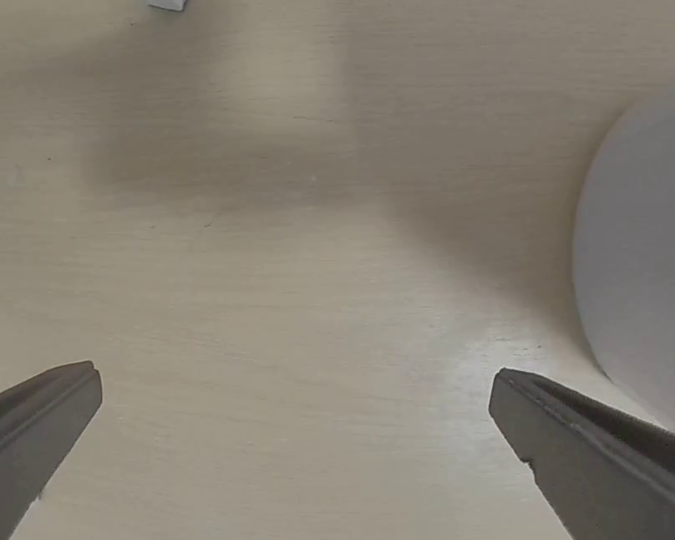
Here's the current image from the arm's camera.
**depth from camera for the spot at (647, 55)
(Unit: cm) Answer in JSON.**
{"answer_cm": 19.8}

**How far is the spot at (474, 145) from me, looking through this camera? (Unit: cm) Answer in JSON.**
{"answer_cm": 20.8}

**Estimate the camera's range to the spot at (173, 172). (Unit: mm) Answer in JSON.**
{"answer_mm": 217}

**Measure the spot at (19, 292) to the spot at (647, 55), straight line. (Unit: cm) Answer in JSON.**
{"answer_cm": 39.9}

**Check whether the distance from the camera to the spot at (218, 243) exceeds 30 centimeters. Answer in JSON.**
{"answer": false}

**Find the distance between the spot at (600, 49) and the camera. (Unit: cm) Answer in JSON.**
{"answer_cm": 19.9}

